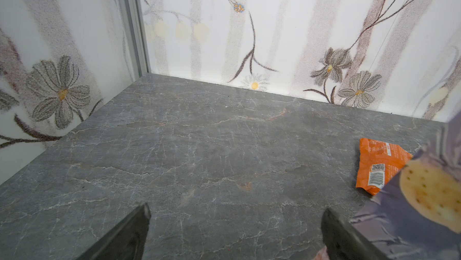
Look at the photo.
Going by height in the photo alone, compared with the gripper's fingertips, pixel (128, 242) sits lower.
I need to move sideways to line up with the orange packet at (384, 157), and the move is 23.2 cm to the right.
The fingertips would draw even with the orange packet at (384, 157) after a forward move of 14.5 cm.
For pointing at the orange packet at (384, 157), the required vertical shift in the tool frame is down.
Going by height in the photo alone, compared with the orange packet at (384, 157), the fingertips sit lower.
